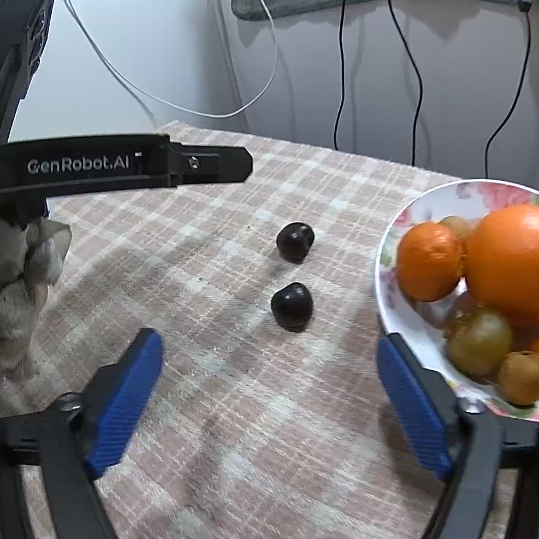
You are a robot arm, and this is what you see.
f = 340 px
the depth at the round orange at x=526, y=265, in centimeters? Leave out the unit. 11.8
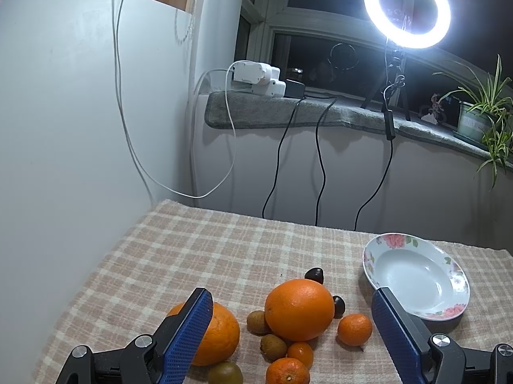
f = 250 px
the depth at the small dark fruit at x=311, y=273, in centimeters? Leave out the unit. 31.3
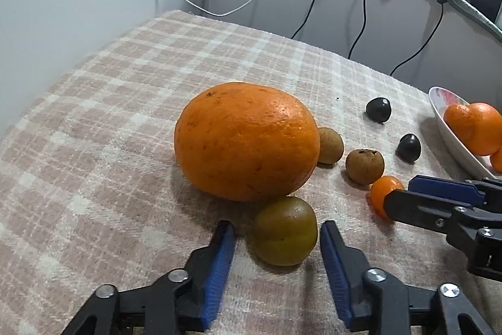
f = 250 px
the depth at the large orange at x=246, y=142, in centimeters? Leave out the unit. 9.5
